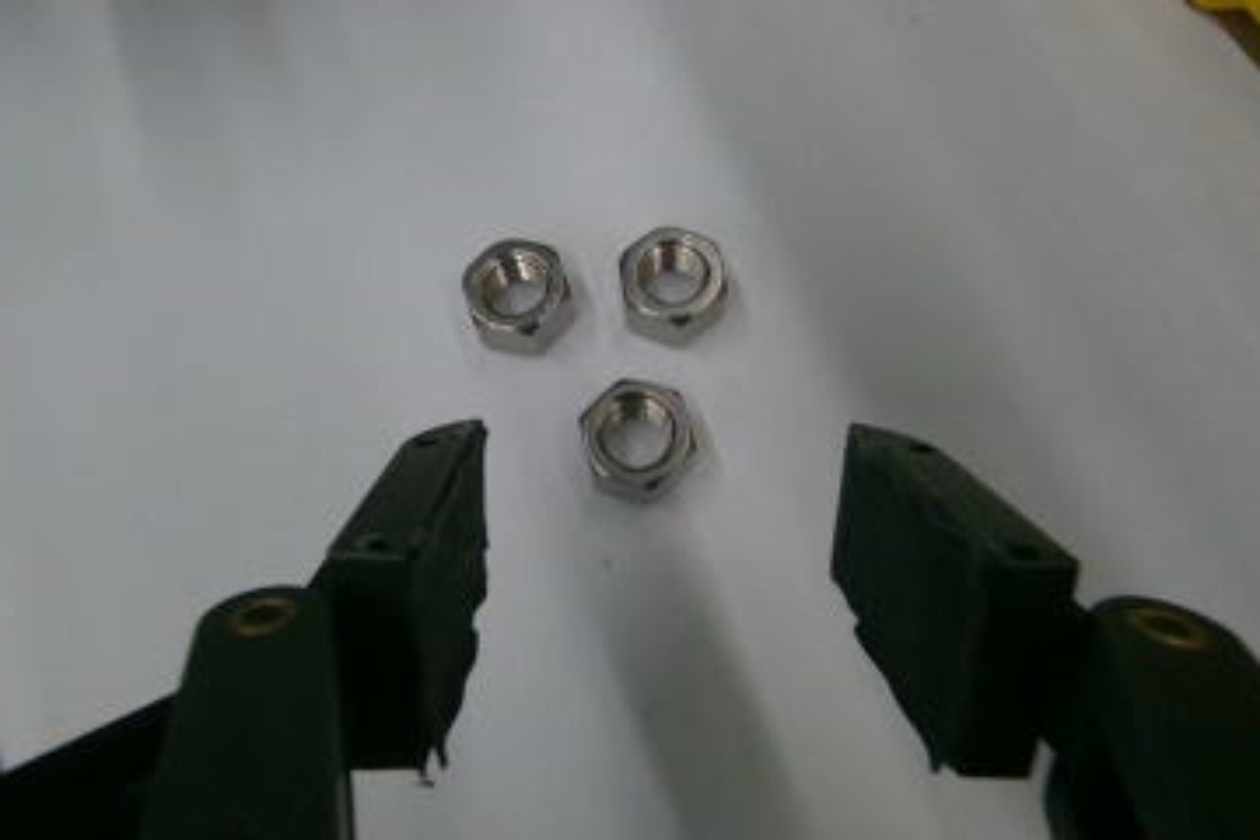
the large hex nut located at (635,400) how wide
Approximately 2.2 centimeters.

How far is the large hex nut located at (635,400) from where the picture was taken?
Approximately 15.6 centimeters.

